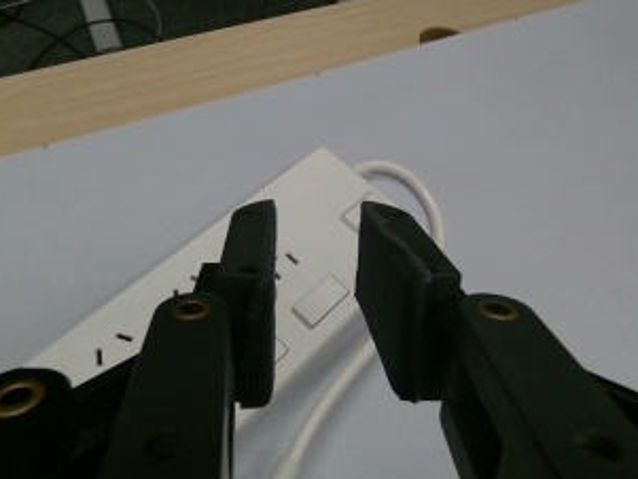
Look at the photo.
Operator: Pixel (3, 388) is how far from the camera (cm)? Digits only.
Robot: 5.9
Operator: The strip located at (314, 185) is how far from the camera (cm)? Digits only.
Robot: 26.6
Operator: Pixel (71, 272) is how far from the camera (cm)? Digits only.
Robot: 24.3
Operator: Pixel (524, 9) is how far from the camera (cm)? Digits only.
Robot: 46.8
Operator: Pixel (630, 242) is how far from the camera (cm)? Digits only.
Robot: 31.1
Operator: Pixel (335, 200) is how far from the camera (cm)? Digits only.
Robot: 26.2
